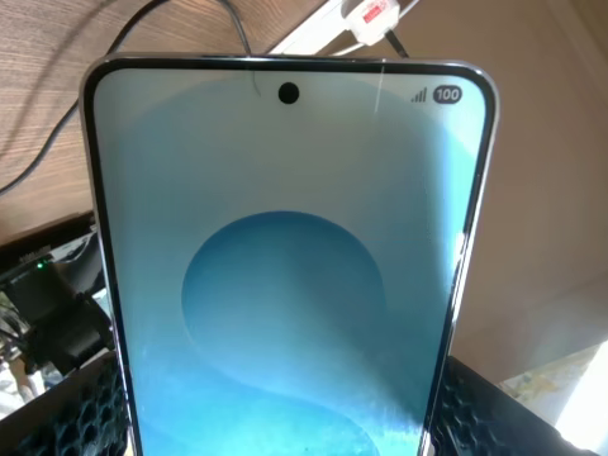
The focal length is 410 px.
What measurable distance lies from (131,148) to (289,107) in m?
0.03

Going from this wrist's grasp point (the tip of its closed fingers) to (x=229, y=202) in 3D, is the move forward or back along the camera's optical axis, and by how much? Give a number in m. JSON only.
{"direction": "back", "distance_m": 0.020}

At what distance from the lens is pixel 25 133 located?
25.6 centimetres

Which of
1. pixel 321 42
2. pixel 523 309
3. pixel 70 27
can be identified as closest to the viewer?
pixel 70 27

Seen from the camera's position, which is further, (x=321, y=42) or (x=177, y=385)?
(x=321, y=42)

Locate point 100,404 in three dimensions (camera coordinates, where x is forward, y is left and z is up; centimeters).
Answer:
(7.9, 4.0, -3.5)

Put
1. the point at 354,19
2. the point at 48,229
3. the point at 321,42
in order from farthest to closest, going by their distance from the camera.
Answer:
the point at 48,229
the point at 321,42
the point at 354,19

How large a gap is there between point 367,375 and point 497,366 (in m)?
0.97

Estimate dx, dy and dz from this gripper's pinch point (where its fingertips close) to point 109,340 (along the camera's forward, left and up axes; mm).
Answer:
(362, 217, -95)

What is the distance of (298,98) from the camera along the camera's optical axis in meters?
0.07

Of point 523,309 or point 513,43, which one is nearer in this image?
point 513,43

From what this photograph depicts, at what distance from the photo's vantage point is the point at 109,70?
65 mm

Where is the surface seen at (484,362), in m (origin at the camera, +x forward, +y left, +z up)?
(0.927, -0.399, -0.300)

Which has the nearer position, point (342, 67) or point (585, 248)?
point (342, 67)

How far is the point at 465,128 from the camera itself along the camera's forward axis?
0.07 m

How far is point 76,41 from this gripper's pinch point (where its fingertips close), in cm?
20.9

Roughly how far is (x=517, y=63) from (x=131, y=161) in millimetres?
839

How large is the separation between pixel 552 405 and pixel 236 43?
251.9cm

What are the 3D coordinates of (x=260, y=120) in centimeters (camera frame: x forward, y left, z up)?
(7.0, 0.8, 1.8)

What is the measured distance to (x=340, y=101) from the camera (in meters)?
0.07

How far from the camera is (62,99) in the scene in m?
0.25

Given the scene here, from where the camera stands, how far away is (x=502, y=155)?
2.617ft

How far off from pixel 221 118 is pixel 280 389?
0.06 metres

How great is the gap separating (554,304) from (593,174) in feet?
0.88

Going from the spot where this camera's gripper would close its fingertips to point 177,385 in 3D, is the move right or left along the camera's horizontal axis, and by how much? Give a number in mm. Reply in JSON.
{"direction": "left", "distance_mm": 21}

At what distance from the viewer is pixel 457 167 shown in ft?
0.24

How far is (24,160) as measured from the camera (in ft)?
0.94
